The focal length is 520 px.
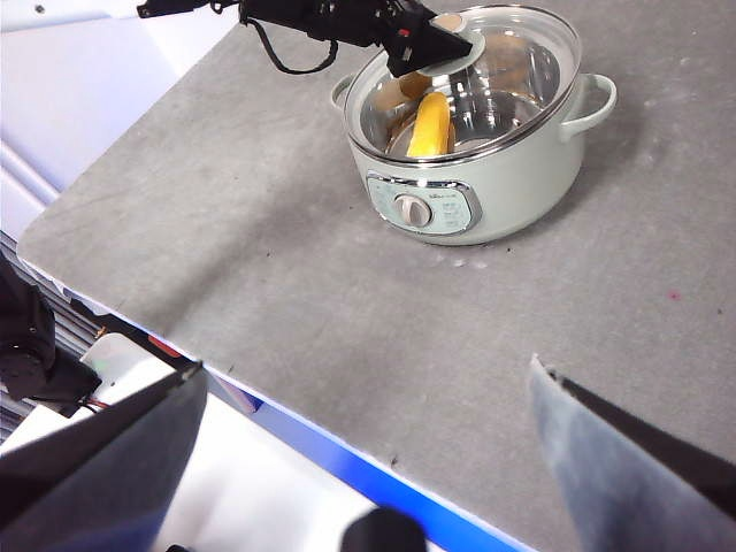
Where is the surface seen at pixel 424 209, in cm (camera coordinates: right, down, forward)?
(4.6, -6.2, 49.8)

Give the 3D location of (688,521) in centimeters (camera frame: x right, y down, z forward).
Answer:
(4.8, 3.8, 8.0)

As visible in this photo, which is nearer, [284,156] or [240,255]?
[240,255]

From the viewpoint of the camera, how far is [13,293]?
50.9 cm

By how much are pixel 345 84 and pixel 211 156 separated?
0.310 meters

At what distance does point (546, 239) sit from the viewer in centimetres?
54.1

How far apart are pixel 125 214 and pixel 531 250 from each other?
0.606 metres

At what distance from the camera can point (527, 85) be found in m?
0.562

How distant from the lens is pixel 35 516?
0.235 ft

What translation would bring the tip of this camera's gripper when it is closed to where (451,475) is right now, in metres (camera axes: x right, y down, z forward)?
(0.061, 0.139, 0.313)

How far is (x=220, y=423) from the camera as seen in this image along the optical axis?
1.768 feet

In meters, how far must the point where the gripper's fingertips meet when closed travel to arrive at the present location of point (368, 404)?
0.386

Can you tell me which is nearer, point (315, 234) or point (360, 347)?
point (360, 347)

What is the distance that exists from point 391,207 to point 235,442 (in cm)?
28.4

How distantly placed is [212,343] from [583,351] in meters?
0.398

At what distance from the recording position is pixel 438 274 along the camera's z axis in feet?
1.839

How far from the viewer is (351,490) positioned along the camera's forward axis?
0.456 metres

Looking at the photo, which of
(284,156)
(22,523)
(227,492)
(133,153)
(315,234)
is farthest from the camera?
(133,153)

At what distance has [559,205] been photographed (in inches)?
22.12

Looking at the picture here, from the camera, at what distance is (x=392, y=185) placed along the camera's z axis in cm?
50.1

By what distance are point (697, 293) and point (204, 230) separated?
58.8cm

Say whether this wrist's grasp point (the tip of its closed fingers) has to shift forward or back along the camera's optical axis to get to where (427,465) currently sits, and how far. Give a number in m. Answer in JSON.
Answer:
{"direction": "forward", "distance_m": 0.323}

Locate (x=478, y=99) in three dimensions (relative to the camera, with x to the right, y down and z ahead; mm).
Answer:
(118, -203, 603)

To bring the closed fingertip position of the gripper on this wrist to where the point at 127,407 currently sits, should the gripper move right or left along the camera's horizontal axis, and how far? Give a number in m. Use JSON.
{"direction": "left", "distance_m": 0.049}

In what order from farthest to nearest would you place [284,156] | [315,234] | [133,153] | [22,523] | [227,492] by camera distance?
[133,153]
[284,156]
[315,234]
[227,492]
[22,523]

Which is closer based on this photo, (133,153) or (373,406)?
(373,406)

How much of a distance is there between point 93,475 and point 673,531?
9.4 centimetres
